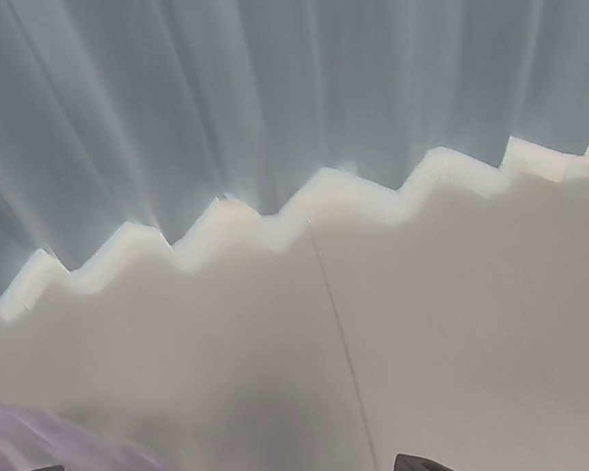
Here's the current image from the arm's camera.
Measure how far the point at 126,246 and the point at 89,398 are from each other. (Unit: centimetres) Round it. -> Around 31 cm, point to point.
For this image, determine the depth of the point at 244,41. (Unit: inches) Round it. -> Around 15 in.
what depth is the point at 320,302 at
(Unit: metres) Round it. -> Roughly 0.50 m from the viewpoint.
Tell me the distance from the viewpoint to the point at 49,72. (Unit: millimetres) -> The camera is 415 mm from the point at 49,72.
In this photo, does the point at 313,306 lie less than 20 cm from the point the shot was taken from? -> No.
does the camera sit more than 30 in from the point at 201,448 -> No.
